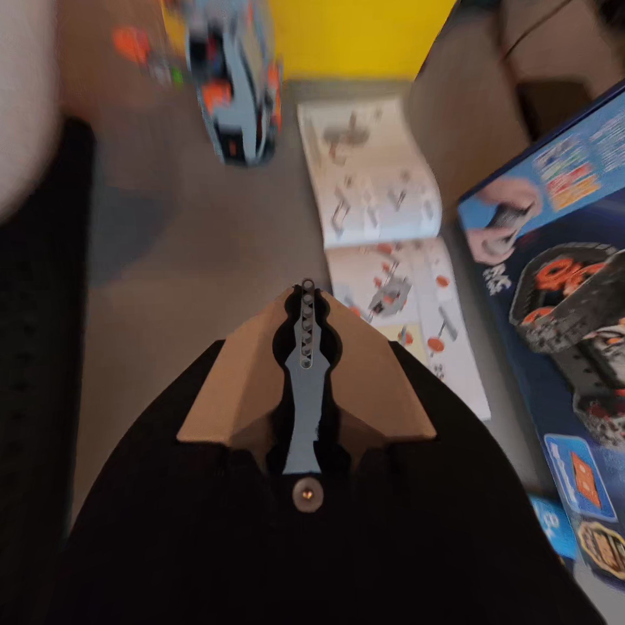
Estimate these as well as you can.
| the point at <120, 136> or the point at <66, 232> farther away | point at <120, 136> |
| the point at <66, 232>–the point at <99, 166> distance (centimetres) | 8.8 |
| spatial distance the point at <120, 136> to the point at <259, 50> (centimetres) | 18.8 |
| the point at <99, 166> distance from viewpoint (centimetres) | 27.4 |
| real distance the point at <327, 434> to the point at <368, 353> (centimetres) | 16.6 |
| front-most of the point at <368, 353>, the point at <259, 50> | point at <368, 353> |
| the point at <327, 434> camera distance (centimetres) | 22.8 |
